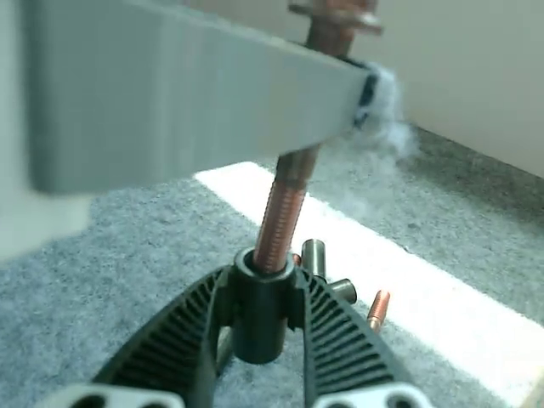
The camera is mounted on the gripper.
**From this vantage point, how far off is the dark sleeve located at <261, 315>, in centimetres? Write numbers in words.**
eleven centimetres

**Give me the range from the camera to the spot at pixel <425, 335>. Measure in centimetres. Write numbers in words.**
twenty-four centimetres

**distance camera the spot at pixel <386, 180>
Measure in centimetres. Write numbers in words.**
thirty-seven centimetres

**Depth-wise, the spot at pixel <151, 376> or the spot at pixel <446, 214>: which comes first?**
the spot at pixel <151, 376>

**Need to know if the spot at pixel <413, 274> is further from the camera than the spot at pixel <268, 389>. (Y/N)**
Y

